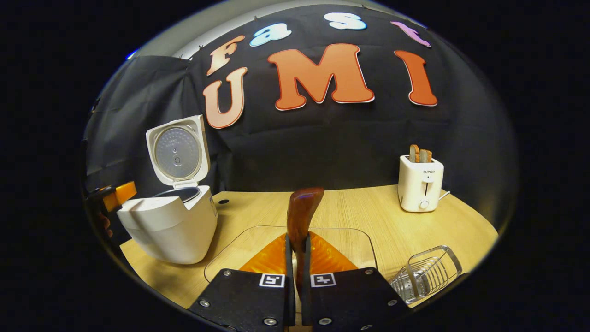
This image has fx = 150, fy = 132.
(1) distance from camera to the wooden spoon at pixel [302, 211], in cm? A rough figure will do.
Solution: 11 cm
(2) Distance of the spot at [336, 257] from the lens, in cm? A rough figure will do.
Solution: 9 cm
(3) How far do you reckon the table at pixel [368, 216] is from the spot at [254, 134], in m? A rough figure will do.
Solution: 0.67 m
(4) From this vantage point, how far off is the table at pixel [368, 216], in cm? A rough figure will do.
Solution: 44 cm
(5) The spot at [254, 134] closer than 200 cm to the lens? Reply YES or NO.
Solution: YES
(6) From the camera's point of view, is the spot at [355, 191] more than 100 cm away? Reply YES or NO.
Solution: NO
